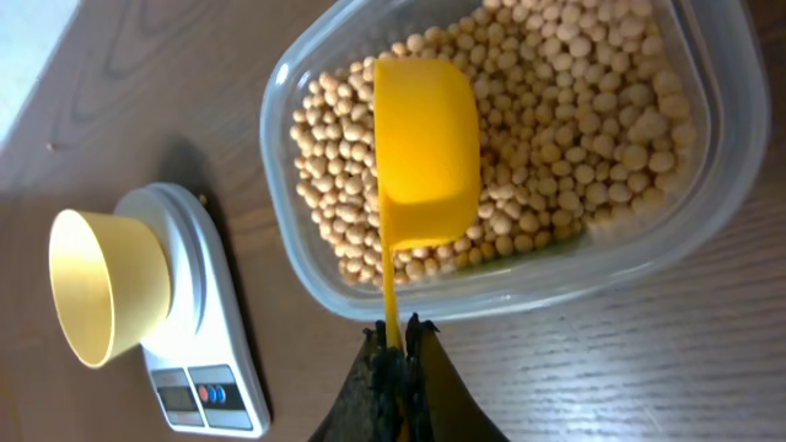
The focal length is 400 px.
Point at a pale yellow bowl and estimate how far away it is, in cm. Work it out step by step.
Pixel: (107, 262)
Edges: (98, 214), (123, 352)
Apparent span = sqrt((123 - 98)^2 + (352 - 214)^2) = 140 px
Real span ≈ 10.0 cm
Depth = focal length * real span / apparent span = 400 * 10.0 / 140 = 28.6 cm
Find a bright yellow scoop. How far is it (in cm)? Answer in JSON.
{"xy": [426, 135], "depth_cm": 11.4}
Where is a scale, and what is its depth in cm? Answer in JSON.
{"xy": [198, 357], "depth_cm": 32.4}
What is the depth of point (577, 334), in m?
0.18
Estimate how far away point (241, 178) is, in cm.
30.5
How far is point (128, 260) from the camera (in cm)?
27.7
